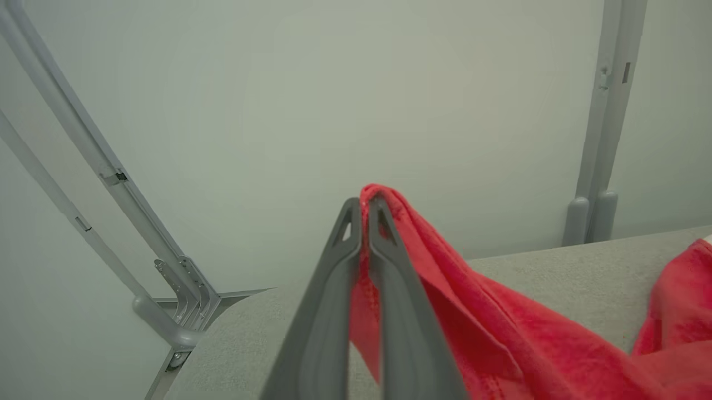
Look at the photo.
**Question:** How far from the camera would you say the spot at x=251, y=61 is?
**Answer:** 47.3 cm, roughly.

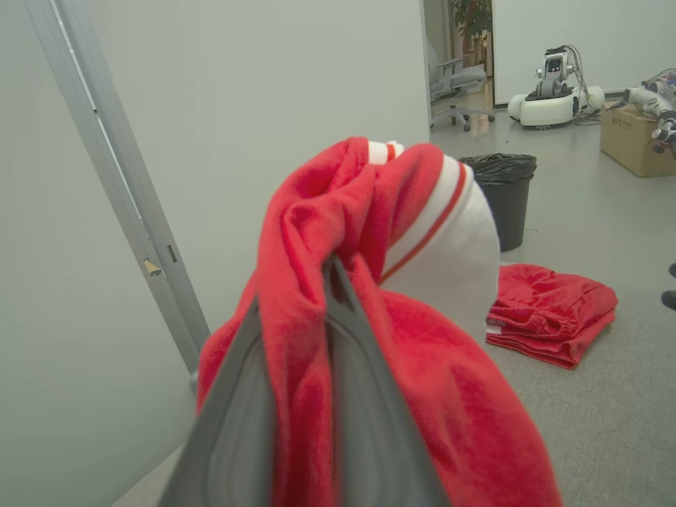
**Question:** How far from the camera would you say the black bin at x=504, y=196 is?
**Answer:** 124.6 cm, roughly.

